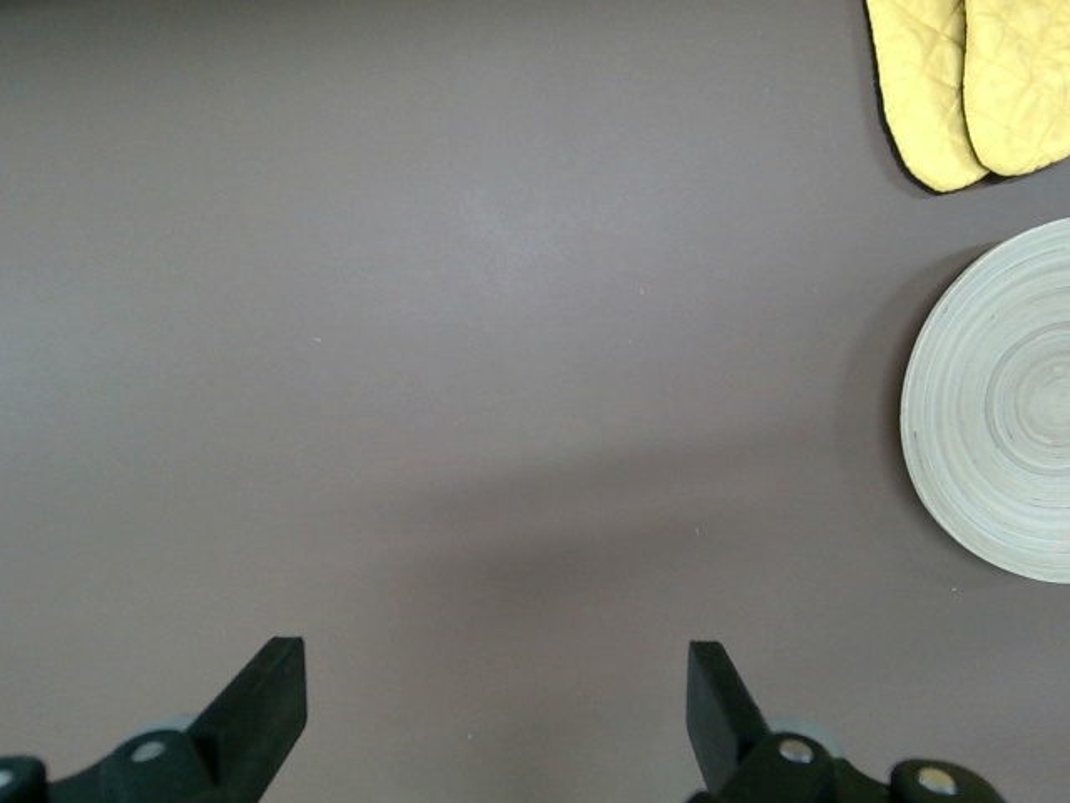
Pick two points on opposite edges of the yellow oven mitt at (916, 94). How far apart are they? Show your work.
Physical size: about 5.8 cm
Edges: (884, 99), (960, 88)
Size in the image = sqrt((960 - 884)^2 + (99 - 88)^2) = 77 px
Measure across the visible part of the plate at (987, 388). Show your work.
Physical size: about 25.7 cm
Edges: (985, 255), (985, 559)
Size in the image = 559 - 255 = 304 px
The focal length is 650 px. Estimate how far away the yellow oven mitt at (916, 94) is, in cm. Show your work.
Distance from the camera = focal length * physical size / size in the image = 650 * 5.8 / 77 = 49.0 cm
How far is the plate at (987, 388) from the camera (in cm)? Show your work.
Distance from the camera = focal length * physical size / size in the image = 650 * 25.7 / 304 = 55.0 cm
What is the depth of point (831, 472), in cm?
56.5
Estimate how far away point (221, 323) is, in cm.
55.5
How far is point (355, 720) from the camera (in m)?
0.599
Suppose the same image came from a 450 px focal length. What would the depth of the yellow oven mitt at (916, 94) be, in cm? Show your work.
Distance from the camera = focal length * physical size / size in the image = 450 * 5.8 / 77 = 33.9 cm
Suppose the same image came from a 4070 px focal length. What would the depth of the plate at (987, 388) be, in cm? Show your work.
Distance from the camera = focal length * physical size / size in the image = 4070 * 25.7 / 304 = 344.1 cm
